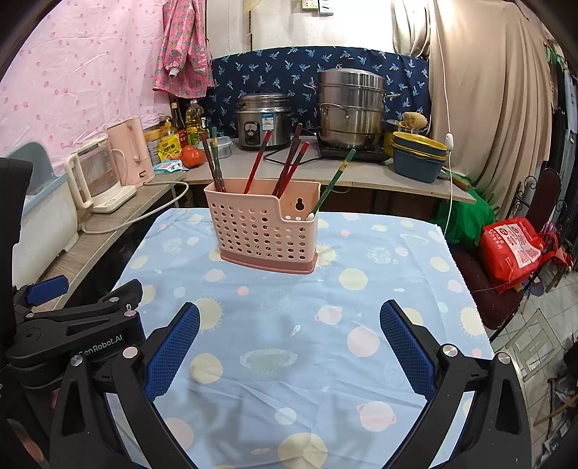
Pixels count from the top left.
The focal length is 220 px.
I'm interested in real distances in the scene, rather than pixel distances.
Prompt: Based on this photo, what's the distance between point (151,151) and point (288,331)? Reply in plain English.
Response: Roughly 96.2 centimetres.

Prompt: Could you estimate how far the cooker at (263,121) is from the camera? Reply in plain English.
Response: Approximately 83.7 centimetres.

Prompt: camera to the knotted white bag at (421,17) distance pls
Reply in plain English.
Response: I don't see a knotted white bag.

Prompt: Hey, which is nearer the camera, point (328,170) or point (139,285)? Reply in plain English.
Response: The nearer one is point (139,285).

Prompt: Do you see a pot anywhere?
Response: yes

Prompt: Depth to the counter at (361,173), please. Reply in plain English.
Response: 71.9 centimetres, roughly.

